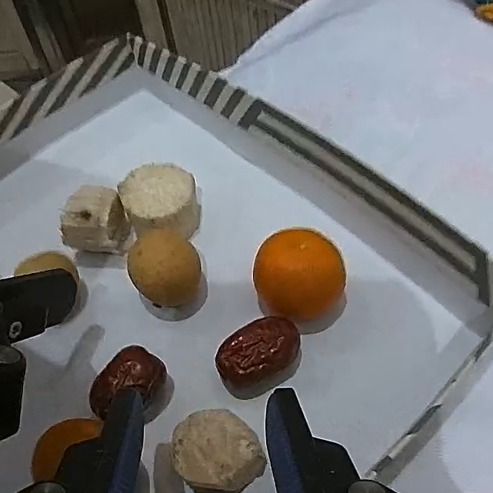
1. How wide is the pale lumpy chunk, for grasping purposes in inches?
1.0 inches
